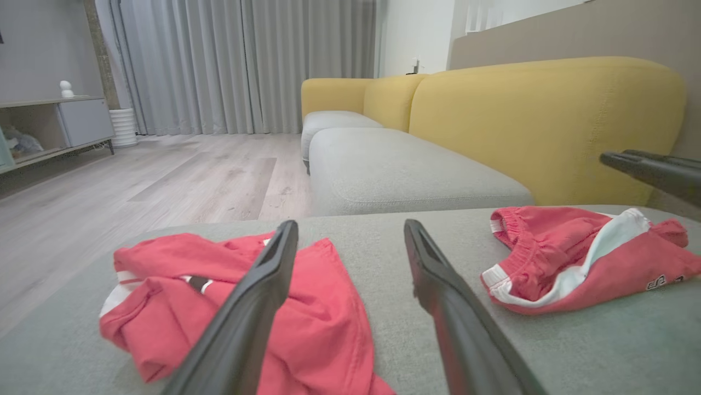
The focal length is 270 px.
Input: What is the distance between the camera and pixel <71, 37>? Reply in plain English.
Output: Roughly 2.17 meters from the viewpoint.
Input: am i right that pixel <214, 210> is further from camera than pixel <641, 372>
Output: yes
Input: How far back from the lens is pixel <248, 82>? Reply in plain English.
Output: Somewhere near 3.23 meters.
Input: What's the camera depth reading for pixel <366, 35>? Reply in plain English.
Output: 3.26 meters.
